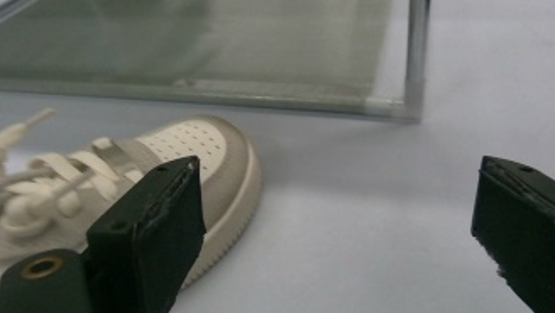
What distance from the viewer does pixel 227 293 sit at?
0.165 metres

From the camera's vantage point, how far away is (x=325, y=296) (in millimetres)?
155

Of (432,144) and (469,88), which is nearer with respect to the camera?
(432,144)

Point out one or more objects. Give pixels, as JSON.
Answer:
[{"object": "shoe", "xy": [183, 151]}]

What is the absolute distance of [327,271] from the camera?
0.533ft

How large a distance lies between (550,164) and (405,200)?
0.256 ft

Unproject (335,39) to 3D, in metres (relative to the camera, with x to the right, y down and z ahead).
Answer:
(0.047, -0.093, 0.289)

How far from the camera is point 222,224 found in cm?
16.9

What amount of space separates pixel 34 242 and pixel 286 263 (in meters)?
0.098

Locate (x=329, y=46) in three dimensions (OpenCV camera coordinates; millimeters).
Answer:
(41, -86, 284)

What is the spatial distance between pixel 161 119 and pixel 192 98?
2.5 cm

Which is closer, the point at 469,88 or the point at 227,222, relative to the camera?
the point at 227,222

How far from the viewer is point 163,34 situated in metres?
0.347

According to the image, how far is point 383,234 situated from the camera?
16.9 centimetres

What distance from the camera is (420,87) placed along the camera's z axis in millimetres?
228

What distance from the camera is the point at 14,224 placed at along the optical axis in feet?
0.450

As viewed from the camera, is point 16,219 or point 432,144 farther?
point 432,144
